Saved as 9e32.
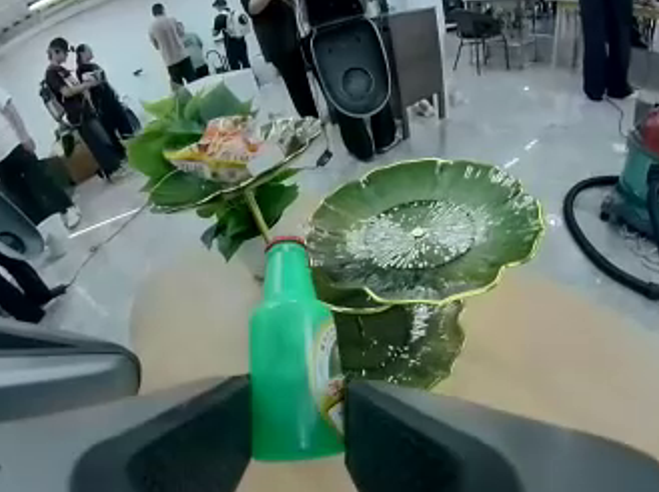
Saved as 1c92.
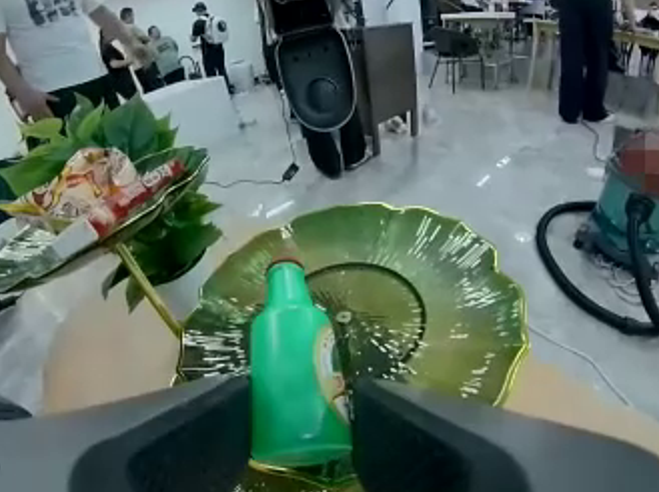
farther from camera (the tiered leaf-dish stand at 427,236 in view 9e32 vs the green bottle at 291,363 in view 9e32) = The tiered leaf-dish stand
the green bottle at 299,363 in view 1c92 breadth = 3.4 cm
